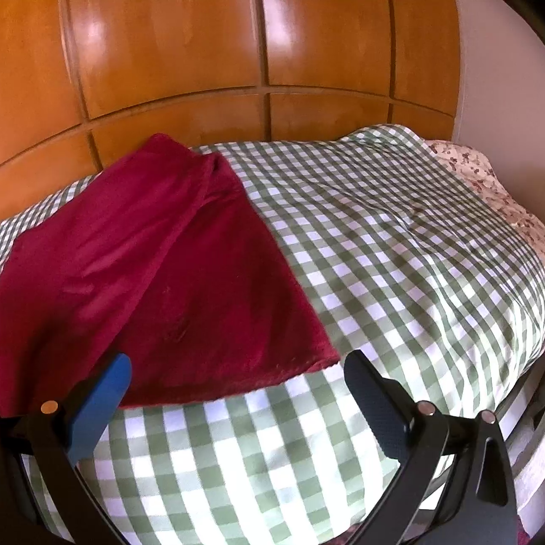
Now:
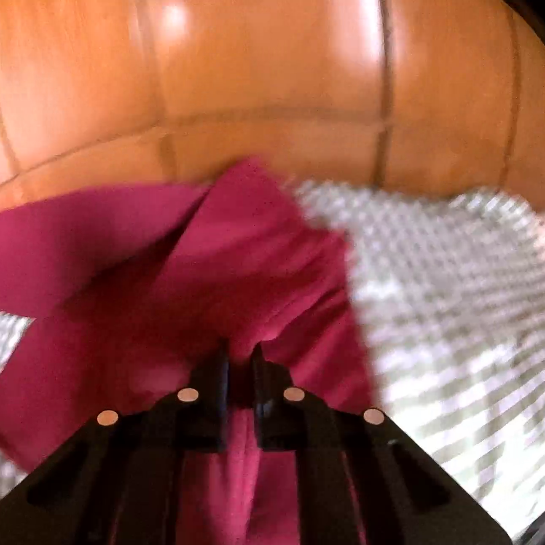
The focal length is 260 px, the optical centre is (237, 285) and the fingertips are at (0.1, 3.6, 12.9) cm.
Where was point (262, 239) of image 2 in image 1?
[161, 179]
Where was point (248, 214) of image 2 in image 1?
[152, 167]
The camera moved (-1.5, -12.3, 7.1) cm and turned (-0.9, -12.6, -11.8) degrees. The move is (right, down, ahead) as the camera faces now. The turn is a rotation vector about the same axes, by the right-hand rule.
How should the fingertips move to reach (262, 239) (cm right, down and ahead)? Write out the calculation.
In image 1: (161, 179)
Lens distortion: too large to triangulate
Depth ≈ 26.8 cm
Right of the camera = (x − centre x) × depth ÷ focal length = (262 − 237) × 26.8 ÷ 260 = 2.6 cm
Down from the camera = (y − centre y) × depth ÷ focal length = (239 − 285) × 26.8 ÷ 260 = -4.7 cm
Offset = (right, down, depth) − fingertips = (2.6, -4.7, 26.8) − (0.1, 3.6, 12.9) = (2.5, -8.3, 13.9) cm
Between the fingers? no
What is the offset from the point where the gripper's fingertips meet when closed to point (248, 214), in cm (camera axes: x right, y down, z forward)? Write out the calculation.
In image 1: (152, 167)
Lens distortion: too large to triangulate
Depth ≈ 29.0 cm
Right of the camera ≈ 1.2 cm
Down from the camera ≈ -8.1 cm
Offset = (right, down, depth) − fingertips = (1.2, -8.1, 29.0) − (0.1, 3.6, 12.9) = (1.1, -11.7, 16.1) cm
Between the fingers? no
